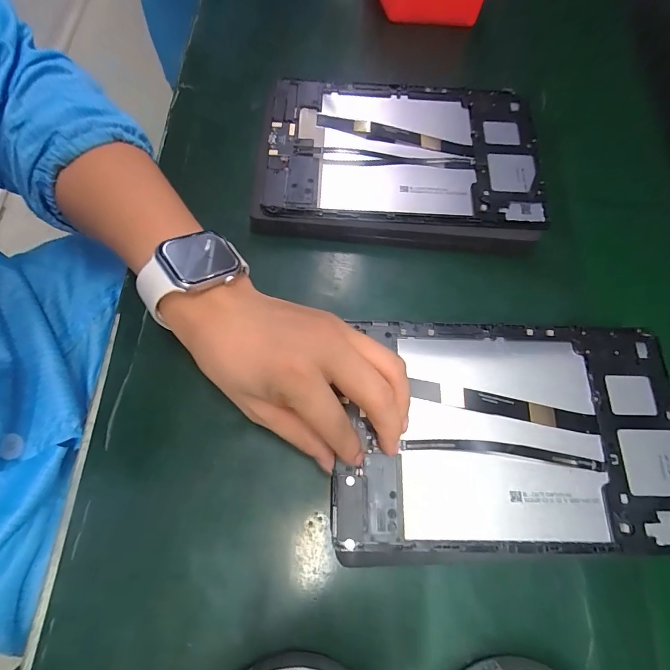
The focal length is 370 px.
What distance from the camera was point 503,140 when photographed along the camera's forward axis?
0.332m

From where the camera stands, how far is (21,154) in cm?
23.6

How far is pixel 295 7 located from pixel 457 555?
0.605 meters

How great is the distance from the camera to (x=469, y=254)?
317mm

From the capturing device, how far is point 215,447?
267 millimetres

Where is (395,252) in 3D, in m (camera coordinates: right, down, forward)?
(0.052, -0.072, 0.318)

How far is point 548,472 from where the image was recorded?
241mm

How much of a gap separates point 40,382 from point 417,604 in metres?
0.331

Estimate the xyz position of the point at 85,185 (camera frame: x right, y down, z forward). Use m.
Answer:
(-0.171, -0.103, 0.252)

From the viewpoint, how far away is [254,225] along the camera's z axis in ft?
1.011

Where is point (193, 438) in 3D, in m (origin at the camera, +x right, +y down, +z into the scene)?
(-0.104, 0.076, 0.269)

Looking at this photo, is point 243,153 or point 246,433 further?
point 243,153

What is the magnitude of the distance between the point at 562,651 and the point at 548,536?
7.3 cm

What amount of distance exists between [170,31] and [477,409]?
2.709ft

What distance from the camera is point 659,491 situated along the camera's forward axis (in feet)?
0.783

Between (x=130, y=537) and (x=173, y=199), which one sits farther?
(x=173, y=199)

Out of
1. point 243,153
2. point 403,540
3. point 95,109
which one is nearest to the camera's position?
point 403,540

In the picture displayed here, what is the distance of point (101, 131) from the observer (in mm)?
249

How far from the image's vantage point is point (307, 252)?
0.322 metres

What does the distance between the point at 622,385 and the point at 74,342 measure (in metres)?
0.456

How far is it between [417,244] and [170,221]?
7.71 inches

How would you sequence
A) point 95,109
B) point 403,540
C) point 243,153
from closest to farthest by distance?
1. point 403,540
2. point 95,109
3. point 243,153

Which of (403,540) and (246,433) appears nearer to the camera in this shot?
(403,540)
